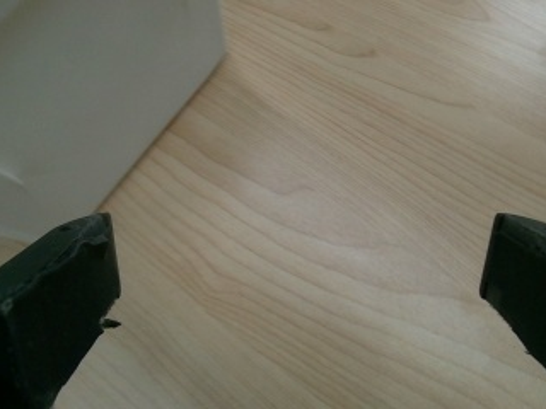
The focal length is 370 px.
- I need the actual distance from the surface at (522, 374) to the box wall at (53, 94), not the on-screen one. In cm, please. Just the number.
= 23.6
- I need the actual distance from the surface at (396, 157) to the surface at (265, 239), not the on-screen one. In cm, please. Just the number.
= 8.6
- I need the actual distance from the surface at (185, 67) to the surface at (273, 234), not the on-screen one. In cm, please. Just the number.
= 10.1
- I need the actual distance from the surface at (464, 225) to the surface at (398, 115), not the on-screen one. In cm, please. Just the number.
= 7.2
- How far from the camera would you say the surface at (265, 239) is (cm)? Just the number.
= 19.7
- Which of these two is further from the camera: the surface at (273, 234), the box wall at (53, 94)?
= surface at (273, 234)
